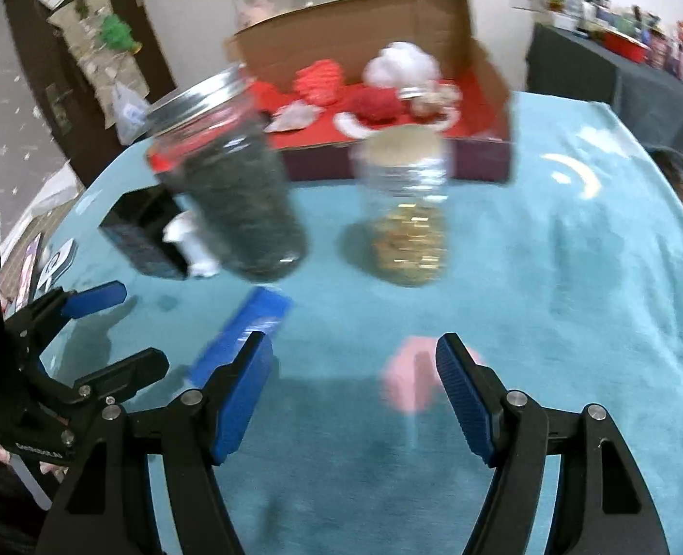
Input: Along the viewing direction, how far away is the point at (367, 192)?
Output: approx. 13.1 cm
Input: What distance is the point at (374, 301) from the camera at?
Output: approx. 16.5 cm
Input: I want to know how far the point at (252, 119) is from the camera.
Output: approx. 12.6 cm
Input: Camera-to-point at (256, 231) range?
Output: approx. 15.9 cm
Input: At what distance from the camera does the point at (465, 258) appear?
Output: approx. 16.8 cm
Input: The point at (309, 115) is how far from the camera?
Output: approx. 30.1 cm
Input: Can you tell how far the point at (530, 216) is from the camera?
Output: approx. 17.4 cm
